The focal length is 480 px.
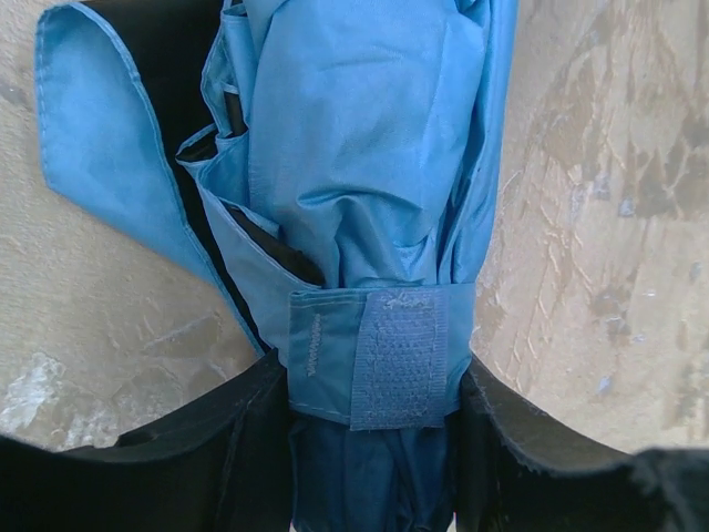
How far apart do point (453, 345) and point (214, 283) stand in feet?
0.243

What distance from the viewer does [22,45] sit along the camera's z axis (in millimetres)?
125

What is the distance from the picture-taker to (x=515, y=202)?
17.1 centimetres

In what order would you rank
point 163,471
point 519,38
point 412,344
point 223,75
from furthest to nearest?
point 519,38, point 223,75, point 412,344, point 163,471

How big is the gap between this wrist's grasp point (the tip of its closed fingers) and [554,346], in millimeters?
82

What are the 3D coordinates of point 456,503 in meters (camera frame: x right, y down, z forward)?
(0.025, 0.059, 0.114)

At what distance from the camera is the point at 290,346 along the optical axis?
103 mm

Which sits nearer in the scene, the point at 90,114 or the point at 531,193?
the point at 90,114

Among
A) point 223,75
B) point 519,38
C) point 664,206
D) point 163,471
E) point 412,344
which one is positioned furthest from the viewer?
point 664,206

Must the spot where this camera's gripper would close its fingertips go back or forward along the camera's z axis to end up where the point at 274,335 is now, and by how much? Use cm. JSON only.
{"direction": "back", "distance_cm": 3.6}

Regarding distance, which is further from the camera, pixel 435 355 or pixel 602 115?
pixel 602 115

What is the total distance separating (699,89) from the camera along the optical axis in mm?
191

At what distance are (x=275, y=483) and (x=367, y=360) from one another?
3.6cm

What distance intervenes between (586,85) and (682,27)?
0.058 m

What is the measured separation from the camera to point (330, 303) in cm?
9.7

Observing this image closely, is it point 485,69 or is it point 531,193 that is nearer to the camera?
point 485,69

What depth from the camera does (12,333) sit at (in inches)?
5.20

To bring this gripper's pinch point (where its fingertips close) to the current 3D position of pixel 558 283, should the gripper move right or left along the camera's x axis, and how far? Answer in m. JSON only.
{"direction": "right", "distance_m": 0.073}

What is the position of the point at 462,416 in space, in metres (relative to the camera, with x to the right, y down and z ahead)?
(0.024, 0.034, 0.105)

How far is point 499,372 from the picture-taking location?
7.03 inches

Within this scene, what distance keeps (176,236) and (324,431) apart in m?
0.067

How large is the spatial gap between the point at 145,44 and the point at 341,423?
4.27 inches

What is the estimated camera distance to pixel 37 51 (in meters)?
0.120

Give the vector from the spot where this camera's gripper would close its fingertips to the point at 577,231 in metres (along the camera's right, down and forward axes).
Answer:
(0.081, -0.039, 0.033)

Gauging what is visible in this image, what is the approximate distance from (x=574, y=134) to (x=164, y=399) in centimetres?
16.9

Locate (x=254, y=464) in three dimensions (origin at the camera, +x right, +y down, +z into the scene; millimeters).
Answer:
(-19, 37, 91)

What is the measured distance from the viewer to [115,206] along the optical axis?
0.130 metres
